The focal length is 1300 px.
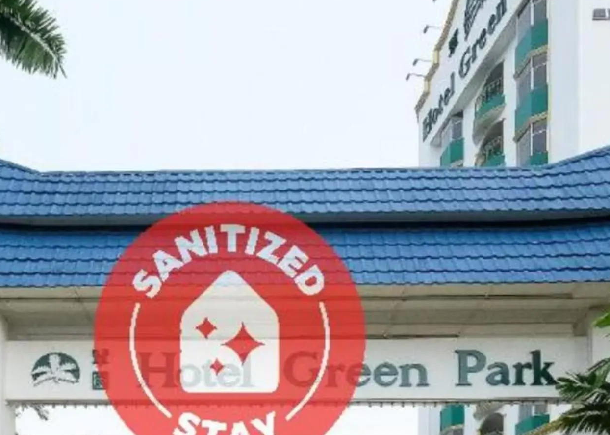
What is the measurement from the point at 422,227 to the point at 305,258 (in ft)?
5.64

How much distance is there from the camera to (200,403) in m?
17.8

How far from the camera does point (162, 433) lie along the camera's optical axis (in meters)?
18.2

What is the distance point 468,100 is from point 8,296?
166 feet

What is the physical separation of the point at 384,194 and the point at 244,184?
6.44 ft

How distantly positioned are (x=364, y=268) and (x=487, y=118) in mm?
45445

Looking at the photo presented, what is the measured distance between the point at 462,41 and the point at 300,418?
50.7 metres

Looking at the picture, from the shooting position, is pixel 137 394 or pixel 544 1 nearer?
pixel 137 394

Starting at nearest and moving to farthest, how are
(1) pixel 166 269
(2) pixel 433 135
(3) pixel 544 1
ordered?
(1) pixel 166 269
(3) pixel 544 1
(2) pixel 433 135

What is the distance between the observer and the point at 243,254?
1785 centimetres

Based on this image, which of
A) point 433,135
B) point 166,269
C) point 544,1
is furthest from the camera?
point 433,135

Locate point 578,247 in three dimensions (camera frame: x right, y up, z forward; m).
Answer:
(3.64, -0.41, 17.57)

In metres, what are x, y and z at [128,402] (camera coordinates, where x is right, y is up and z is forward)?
(-2.43, -2.55, 17.68)

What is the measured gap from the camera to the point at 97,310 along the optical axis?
17869mm

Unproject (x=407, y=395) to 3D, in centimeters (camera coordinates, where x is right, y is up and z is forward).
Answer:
(141, -243, 1776)

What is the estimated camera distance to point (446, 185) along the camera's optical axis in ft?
61.2

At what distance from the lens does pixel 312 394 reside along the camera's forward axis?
58.0ft

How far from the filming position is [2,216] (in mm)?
17541

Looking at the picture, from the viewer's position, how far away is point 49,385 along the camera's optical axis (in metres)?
17.7

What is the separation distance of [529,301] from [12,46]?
37.3 feet

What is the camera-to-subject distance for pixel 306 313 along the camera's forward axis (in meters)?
17.9

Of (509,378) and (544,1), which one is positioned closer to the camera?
(509,378)

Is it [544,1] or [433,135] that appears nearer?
[544,1]
